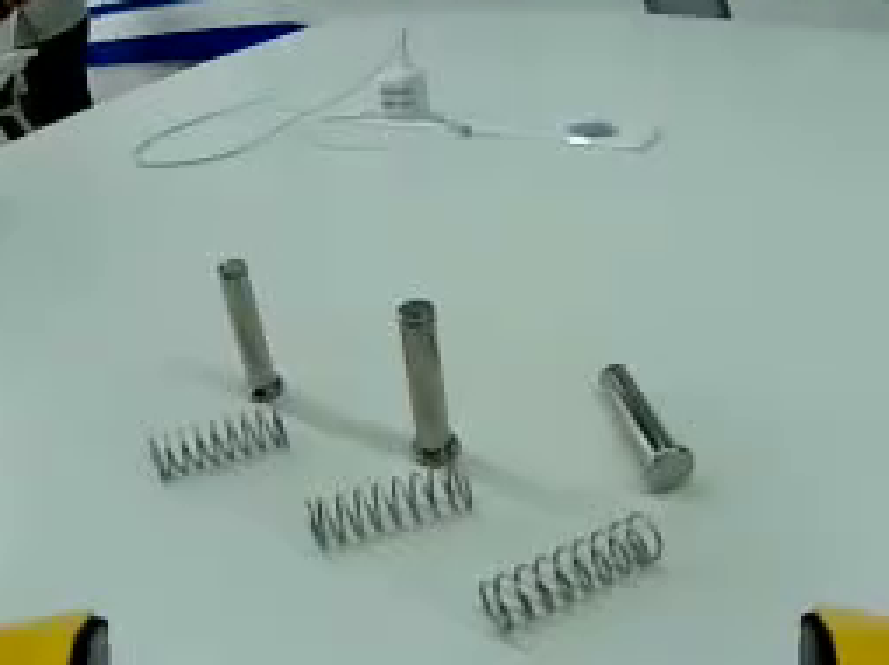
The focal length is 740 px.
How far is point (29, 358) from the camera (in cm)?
33.0
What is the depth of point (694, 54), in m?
0.786
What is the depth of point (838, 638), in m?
0.084
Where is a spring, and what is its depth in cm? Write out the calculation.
Position in the image: (386, 505)
Edge pixels: (310, 528), (468, 482)
Span in pixels = sqrt((468 - 310)^2 + (528 - 482)^2) = 165 px
Actual span: about 5.3 cm
Depth = focal length * actual span / span in pixels = 740 * 5.3 / 165 = 23.8 cm
